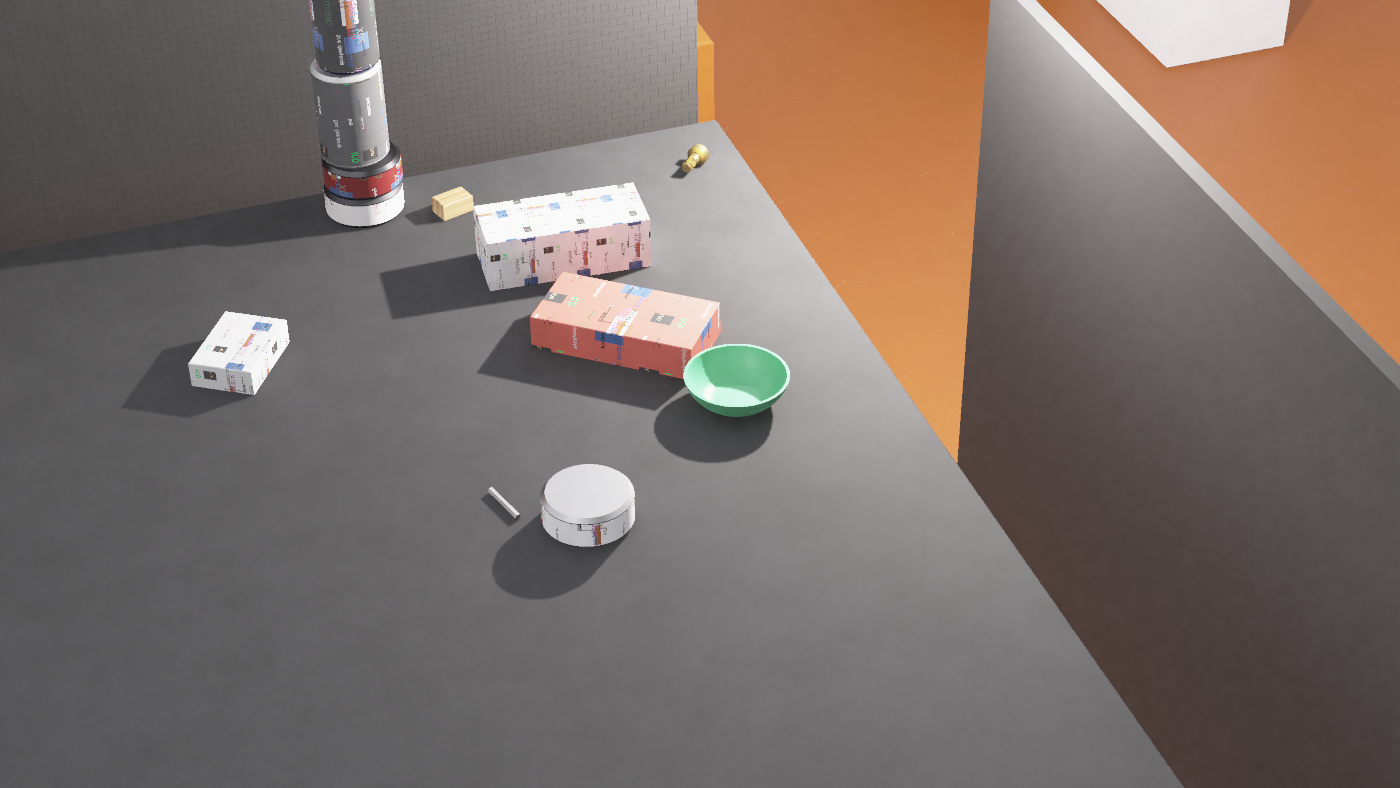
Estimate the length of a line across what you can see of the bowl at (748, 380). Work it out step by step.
True size ≈ 10.1 cm
Endpoints: (684, 380), (788, 380)
Size in the image = 788 - 684 = 104 px
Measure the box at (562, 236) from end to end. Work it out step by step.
True size ≈ 18.1 cm
Endpoints: (476, 249), (649, 223)
Size in the image = √((649 - 476)² + (249 - 223)²) = 175 px
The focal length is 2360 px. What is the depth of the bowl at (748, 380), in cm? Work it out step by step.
Distance from the camera = focal length × true size / size in the image = 2360 × 10.1 / 104 = 229.2 cm
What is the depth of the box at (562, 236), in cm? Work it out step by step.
Distance from the camera = focal length × true size / size in the image = 2360 × 18.1 / 175 = 244.1 cm
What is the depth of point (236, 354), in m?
2.315
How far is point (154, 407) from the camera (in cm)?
229.5
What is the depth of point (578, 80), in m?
2.744
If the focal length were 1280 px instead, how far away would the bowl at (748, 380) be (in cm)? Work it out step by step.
Distance from the camera = focal length × true size / size in the image = 1280 × 10.1 / 104 = 124.3 cm
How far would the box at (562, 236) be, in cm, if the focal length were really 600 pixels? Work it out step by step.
Distance from the camera = focal length × true size / size in the image = 600 × 18.1 / 175 = 62.1 cm
